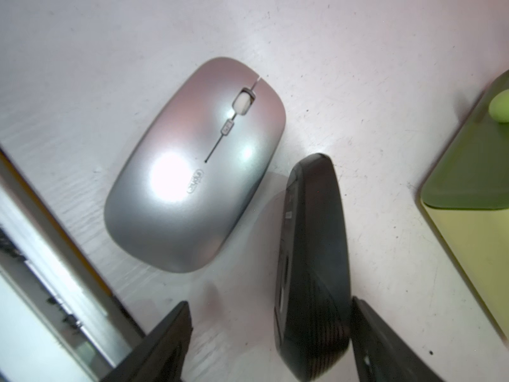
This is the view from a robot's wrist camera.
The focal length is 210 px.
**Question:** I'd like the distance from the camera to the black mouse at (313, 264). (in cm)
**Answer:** It's about 7.9 cm away.

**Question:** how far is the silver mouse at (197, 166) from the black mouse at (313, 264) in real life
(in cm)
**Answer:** 6.3 cm

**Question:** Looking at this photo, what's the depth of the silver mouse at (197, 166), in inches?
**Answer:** Somewhere near 3.8 in.

